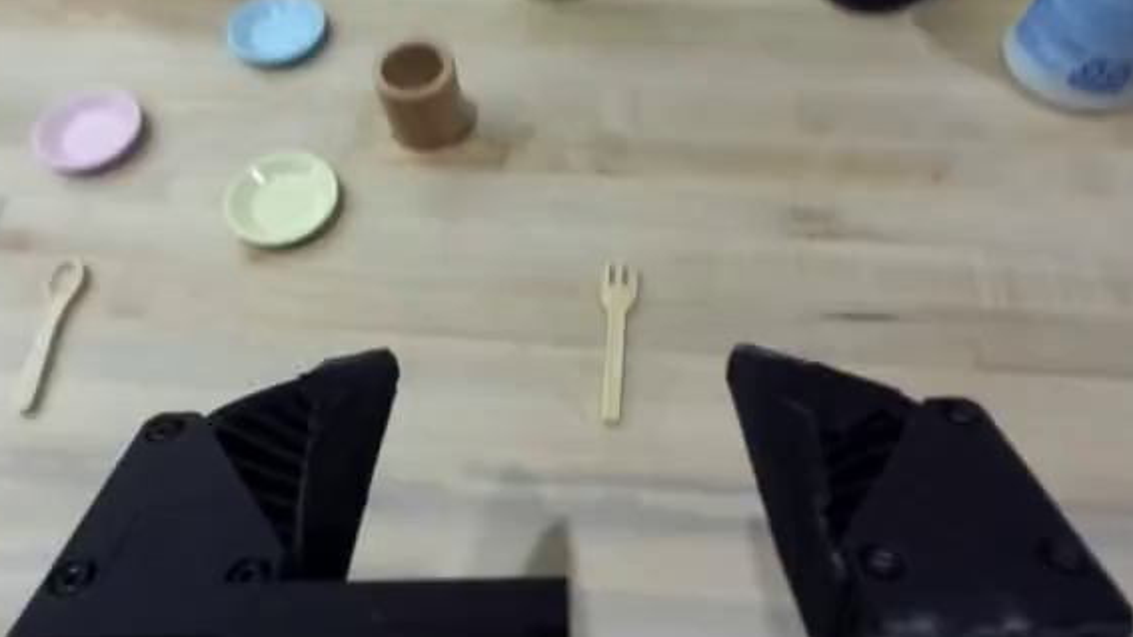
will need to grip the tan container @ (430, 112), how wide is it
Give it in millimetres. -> 54 mm
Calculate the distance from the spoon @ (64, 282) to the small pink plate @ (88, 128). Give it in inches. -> 5.3 in
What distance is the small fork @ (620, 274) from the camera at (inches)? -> 19.1 in
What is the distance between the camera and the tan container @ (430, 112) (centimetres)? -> 50.8 cm
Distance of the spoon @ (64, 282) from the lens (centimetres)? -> 50.0 cm
